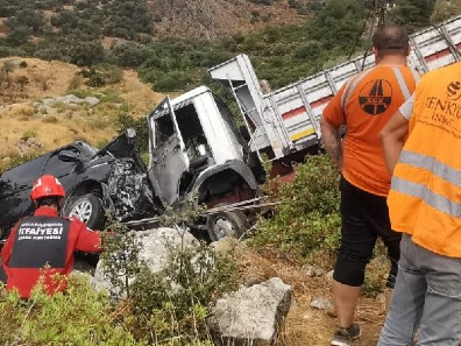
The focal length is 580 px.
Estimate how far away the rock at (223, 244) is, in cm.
491.6
